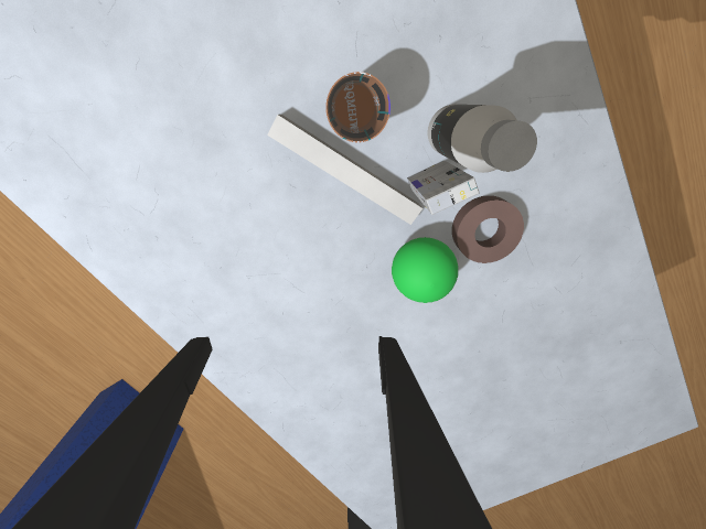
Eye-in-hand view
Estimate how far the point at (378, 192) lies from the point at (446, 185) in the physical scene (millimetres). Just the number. 75
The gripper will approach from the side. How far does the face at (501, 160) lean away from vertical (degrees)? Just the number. 90
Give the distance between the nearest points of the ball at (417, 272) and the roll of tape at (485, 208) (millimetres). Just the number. 11
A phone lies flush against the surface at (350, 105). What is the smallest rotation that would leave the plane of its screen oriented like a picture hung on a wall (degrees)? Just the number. 90
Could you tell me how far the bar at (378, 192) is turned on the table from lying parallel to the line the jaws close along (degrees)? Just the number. 32
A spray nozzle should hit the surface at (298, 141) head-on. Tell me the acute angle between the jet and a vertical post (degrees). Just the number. 0
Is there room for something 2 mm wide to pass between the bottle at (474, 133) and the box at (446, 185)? Yes
